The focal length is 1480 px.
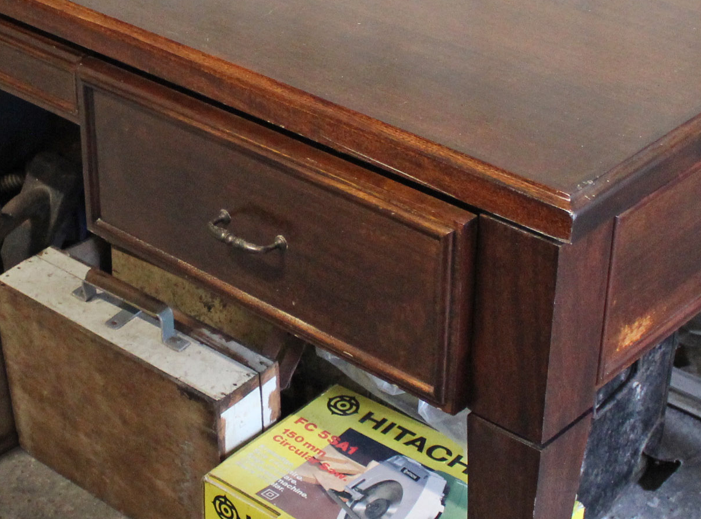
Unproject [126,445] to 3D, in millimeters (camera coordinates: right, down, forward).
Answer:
(-295, 245, 1936)

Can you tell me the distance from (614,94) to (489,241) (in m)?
0.19

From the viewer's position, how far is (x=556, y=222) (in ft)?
3.81

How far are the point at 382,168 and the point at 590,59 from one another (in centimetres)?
23

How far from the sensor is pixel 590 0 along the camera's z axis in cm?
147

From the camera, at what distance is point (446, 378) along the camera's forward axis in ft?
4.27

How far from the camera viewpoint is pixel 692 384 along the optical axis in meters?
2.23

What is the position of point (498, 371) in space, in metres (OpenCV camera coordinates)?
(0.13, 0.10, 1.28)

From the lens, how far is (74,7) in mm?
1461

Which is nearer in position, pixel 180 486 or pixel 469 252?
pixel 469 252

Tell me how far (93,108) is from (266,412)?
524mm

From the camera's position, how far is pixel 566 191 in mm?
1157

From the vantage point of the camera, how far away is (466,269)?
124 centimetres

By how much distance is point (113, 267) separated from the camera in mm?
2130

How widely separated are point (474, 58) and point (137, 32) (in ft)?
1.06

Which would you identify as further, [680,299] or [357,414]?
[357,414]

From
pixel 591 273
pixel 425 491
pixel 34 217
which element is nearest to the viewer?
pixel 591 273

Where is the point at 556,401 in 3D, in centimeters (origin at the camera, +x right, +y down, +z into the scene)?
(17, 12, 127)

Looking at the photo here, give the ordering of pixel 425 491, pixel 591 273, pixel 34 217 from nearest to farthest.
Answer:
pixel 591 273 < pixel 425 491 < pixel 34 217

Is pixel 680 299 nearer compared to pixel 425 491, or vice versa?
pixel 680 299

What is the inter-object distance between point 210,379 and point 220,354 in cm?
6

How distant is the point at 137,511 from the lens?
1987 millimetres

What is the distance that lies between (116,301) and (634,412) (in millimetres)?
698
